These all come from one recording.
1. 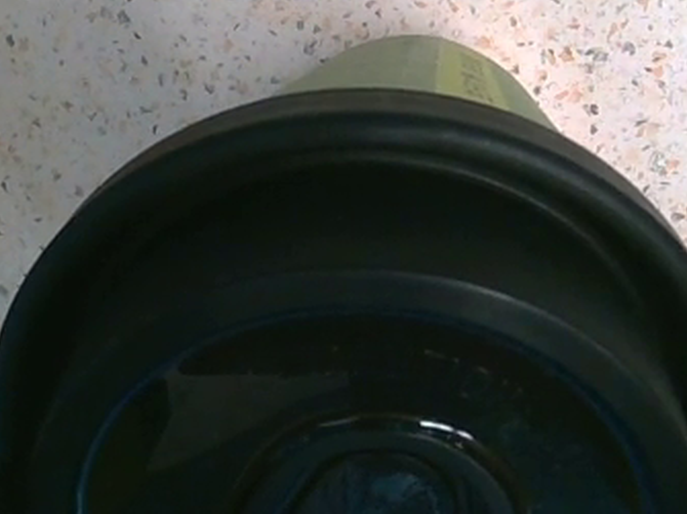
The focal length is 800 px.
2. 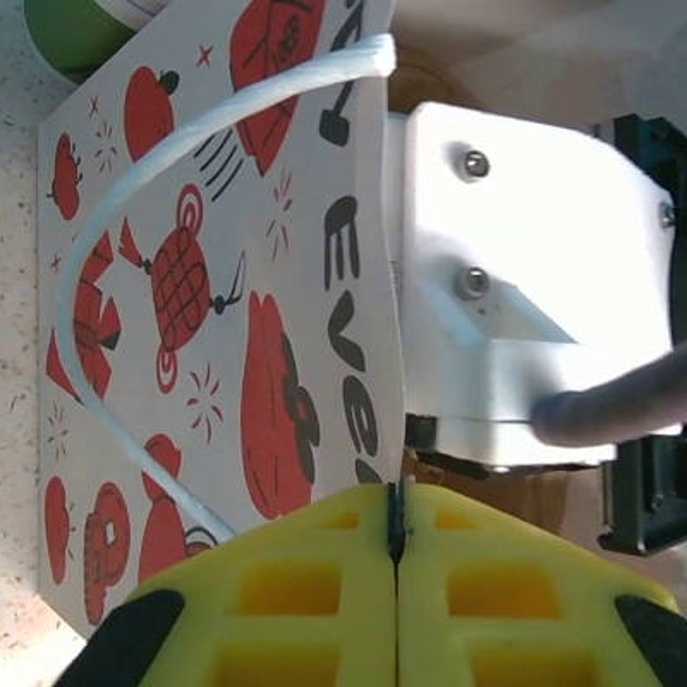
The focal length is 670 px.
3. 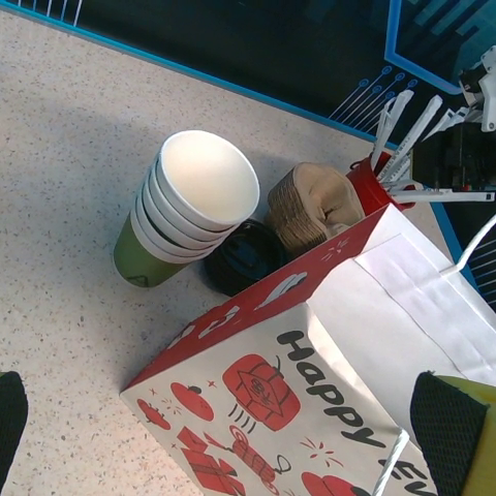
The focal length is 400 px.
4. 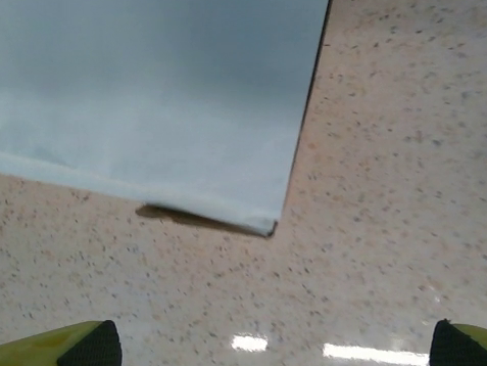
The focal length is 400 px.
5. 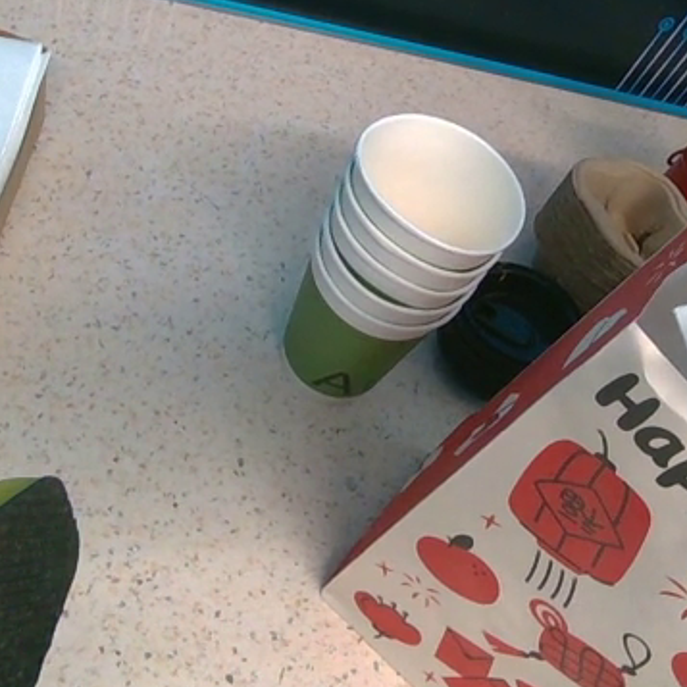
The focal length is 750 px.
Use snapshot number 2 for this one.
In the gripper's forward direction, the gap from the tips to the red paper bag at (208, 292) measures 3.1 inches.
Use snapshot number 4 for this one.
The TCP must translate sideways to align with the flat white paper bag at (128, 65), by 2.3 inches to the left.
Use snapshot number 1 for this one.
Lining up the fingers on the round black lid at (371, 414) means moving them 0.0 inches to the right and 0.8 inches up.
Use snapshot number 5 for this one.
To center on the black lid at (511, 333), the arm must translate right.
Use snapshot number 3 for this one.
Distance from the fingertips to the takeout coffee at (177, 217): 8.6 inches.
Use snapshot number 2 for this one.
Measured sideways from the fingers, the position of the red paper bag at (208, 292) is 1.9 inches to the left.
